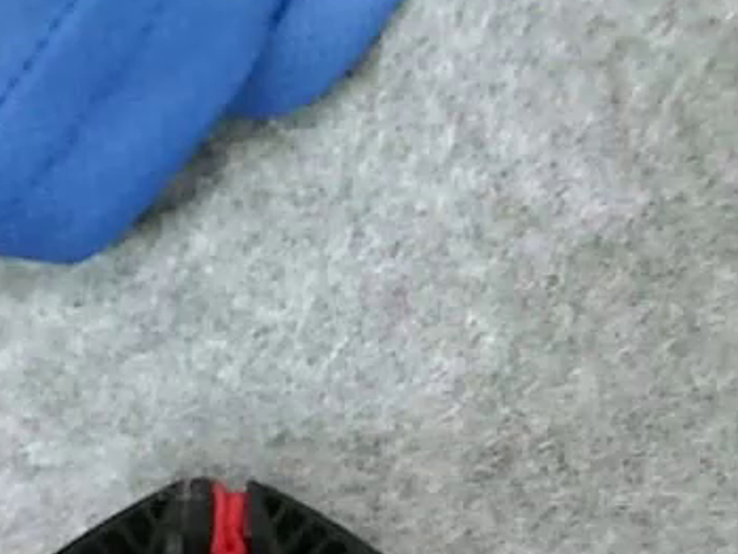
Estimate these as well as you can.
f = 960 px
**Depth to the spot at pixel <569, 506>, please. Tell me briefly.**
About 0.133 m from the camera.

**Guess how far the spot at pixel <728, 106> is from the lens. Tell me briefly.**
Close to 0.127 m.

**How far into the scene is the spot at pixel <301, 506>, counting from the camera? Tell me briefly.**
That's 0.113 m.

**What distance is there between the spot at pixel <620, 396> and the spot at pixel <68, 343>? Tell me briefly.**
Close to 0.072 m.

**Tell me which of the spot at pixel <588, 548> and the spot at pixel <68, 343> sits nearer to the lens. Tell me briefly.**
The spot at pixel <68, 343>, I think.

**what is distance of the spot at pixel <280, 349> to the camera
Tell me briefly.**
Estimated at 0.119 m.

